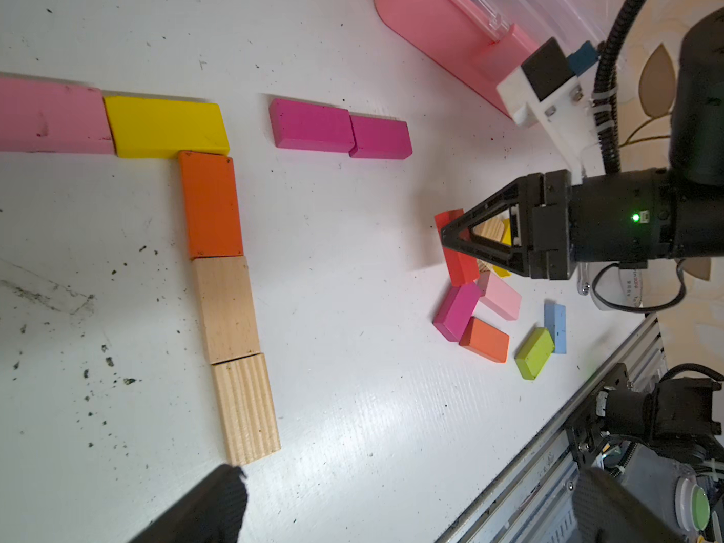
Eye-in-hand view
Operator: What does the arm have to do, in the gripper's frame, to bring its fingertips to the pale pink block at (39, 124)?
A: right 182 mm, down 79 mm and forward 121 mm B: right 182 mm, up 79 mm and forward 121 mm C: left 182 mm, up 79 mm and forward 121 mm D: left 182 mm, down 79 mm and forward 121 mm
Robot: C
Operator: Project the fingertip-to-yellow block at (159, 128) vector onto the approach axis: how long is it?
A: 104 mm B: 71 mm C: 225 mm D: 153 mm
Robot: D
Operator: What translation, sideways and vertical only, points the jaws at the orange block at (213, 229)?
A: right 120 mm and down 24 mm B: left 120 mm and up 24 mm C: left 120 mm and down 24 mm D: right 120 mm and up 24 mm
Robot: B
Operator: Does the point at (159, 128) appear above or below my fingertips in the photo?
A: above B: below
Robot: A
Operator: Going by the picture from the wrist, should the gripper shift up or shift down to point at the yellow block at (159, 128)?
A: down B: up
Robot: B
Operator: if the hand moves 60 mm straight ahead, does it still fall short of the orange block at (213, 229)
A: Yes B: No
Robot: A
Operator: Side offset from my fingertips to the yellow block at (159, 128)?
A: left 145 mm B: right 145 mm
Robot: A
